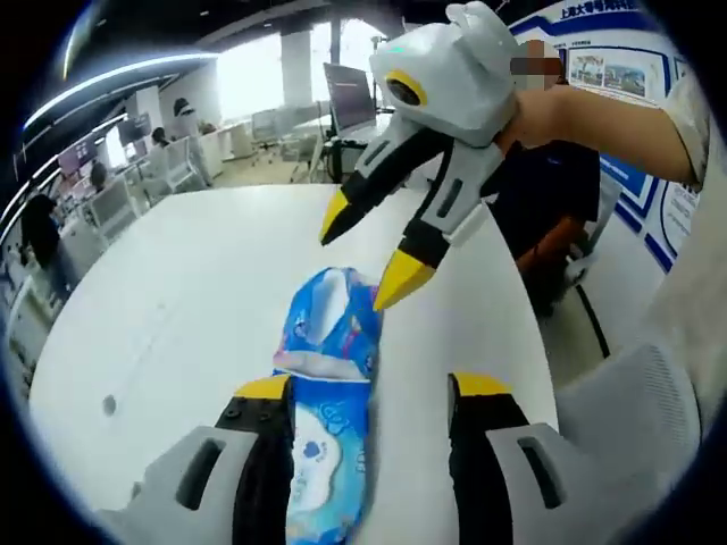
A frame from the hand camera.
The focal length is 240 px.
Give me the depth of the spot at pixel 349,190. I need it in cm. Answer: around 18.0cm
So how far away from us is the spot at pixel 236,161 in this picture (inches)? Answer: around 139.6in
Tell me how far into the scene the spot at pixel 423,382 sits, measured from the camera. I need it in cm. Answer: around 23.5cm
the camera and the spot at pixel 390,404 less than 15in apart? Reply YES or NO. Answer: YES
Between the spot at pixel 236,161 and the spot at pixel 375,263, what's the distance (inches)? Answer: around 176.4in
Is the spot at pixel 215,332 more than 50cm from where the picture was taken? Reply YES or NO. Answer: NO
